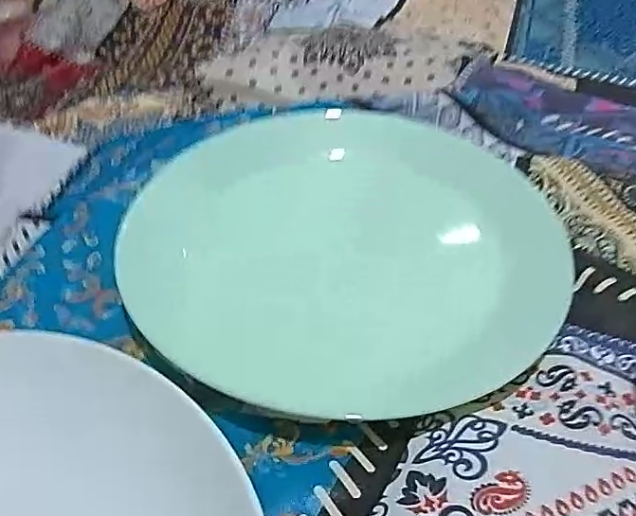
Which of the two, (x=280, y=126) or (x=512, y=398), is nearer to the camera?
(x=512, y=398)

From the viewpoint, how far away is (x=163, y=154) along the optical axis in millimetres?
287

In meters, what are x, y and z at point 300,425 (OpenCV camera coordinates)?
(-0.005, 0.054, 0.185)

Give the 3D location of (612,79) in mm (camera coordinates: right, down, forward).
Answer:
(313, -206, 548)

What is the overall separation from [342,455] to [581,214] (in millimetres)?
161

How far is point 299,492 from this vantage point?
0.165 metres

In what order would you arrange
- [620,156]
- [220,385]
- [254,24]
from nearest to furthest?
[220,385] < [620,156] < [254,24]

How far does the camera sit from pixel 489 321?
0.210 m

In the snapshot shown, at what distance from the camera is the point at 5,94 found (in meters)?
0.795

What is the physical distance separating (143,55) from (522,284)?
789mm

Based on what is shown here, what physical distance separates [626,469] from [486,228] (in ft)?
0.415

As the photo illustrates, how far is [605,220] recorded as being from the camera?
24.3 centimetres

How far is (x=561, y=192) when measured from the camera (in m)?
0.266

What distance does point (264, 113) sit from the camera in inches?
12.26

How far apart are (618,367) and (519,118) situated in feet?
0.673

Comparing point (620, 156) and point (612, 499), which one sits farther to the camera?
point (620, 156)

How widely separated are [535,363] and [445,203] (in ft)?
0.313

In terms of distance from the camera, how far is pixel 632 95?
0.522 m

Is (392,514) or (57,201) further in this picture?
(57,201)

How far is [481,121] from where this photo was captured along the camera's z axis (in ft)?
1.115

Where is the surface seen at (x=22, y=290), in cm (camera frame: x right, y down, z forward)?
(-12.5, 0.9, 22.8)

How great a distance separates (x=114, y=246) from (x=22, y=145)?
376 mm

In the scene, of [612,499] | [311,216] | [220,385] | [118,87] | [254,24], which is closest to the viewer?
[612,499]
